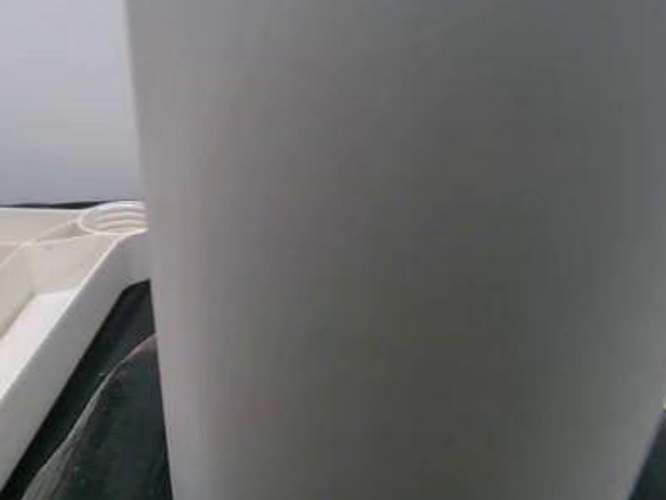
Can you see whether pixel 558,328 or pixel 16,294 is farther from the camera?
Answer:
Pixel 16,294.
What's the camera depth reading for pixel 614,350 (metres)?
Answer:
0.056m.
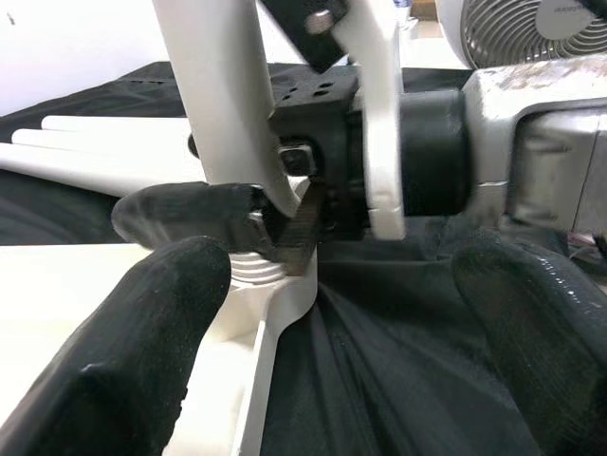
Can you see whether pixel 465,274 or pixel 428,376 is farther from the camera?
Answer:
Pixel 428,376.
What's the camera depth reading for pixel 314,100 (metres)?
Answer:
0.148m.
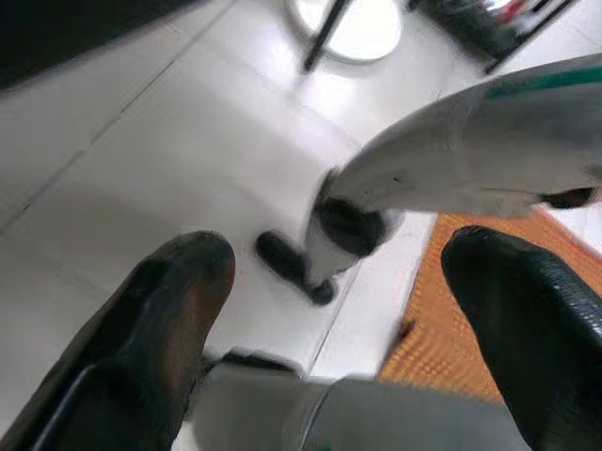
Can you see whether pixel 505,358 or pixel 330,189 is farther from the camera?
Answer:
Pixel 330,189.
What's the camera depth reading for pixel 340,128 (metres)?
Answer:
0.869m.
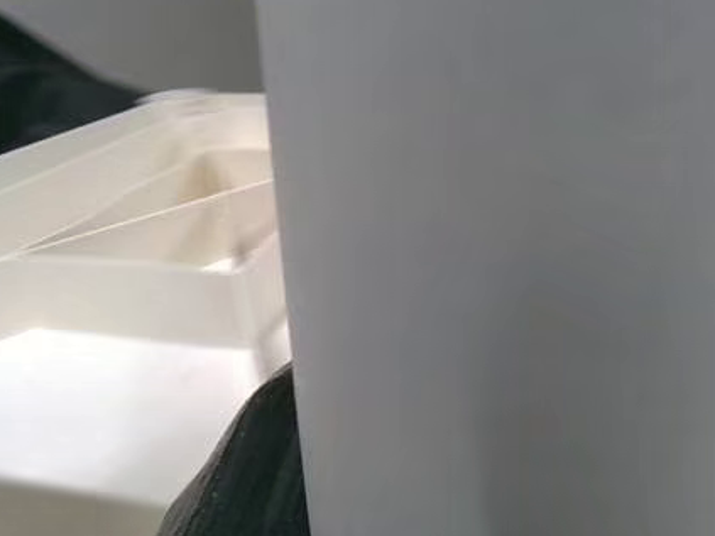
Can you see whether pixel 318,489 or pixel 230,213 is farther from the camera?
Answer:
Pixel 230,213.
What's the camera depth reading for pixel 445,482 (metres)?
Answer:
0.053m.
